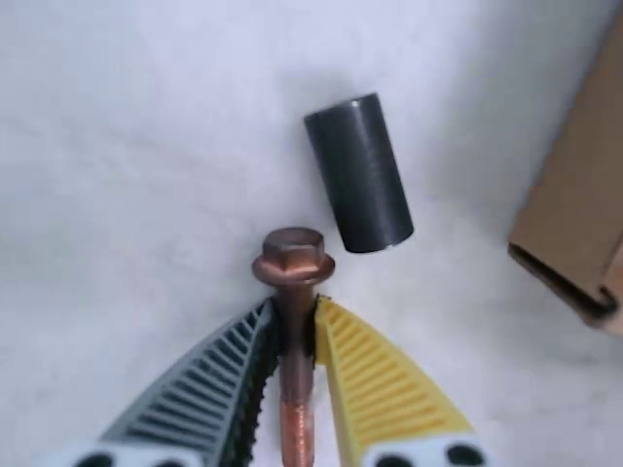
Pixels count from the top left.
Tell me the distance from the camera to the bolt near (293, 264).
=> Somewhere near 0.113 m.
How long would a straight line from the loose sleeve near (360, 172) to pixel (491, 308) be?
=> Just about 0.065 m.
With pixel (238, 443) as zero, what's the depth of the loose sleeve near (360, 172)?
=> Close to 0.030 m.
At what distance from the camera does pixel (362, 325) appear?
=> Close to 0.112 m.
